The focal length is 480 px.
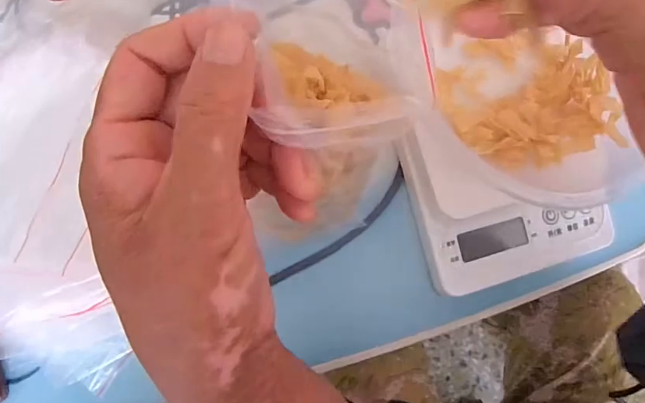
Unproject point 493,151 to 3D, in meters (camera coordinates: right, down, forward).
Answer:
(0.096, -0.029, 0.259)

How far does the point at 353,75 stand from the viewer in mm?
219

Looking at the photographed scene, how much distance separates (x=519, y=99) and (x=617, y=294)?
0.200m

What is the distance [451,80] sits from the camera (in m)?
0.273

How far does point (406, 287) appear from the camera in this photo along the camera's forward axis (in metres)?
0.300

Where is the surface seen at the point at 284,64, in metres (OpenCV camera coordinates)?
(-0.016, -0.053, 0.183)

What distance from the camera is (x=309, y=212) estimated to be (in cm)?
17.6

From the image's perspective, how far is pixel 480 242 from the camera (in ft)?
0.919

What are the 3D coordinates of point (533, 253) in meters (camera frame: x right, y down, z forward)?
(0.133, 0.034, 0.284)

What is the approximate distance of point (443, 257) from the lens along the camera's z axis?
0.276 metres

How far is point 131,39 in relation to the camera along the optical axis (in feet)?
0.508

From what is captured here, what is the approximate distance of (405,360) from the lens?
31.7 cm

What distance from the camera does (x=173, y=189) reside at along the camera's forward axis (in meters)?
0.134
